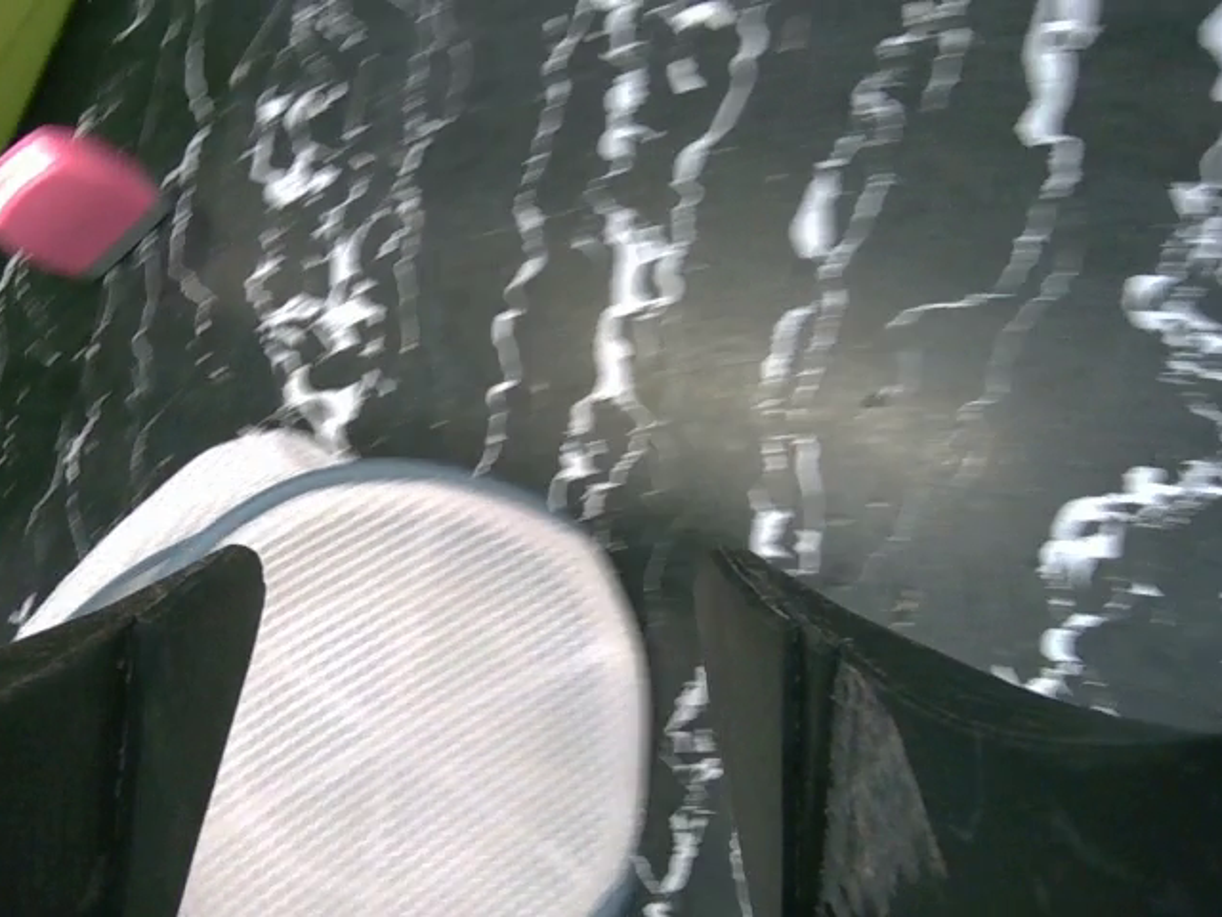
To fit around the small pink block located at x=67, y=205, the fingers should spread 5 centimeters.
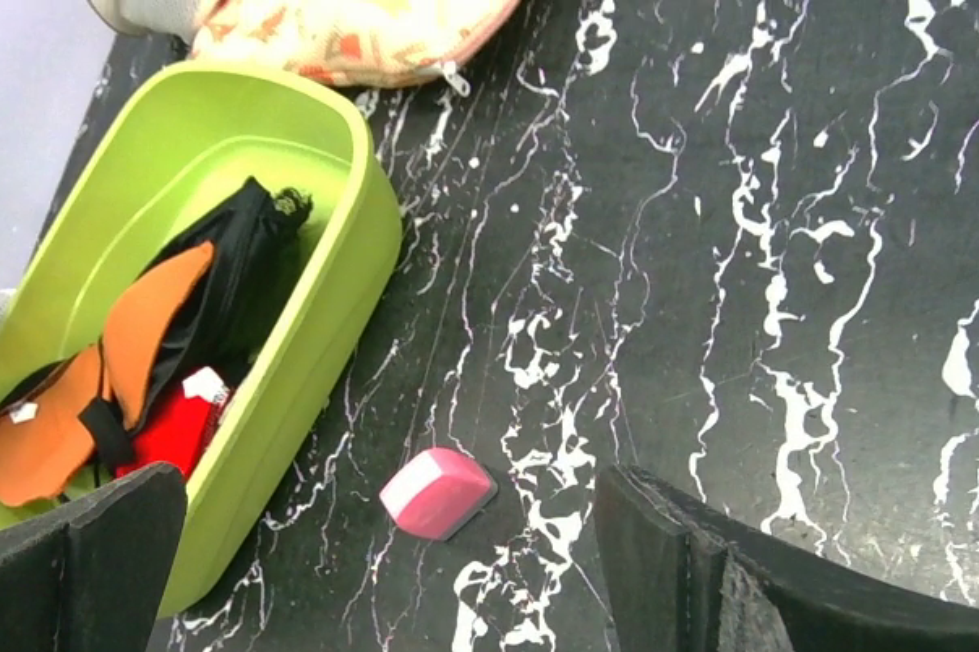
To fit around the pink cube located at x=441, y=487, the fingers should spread 5 centimeters.
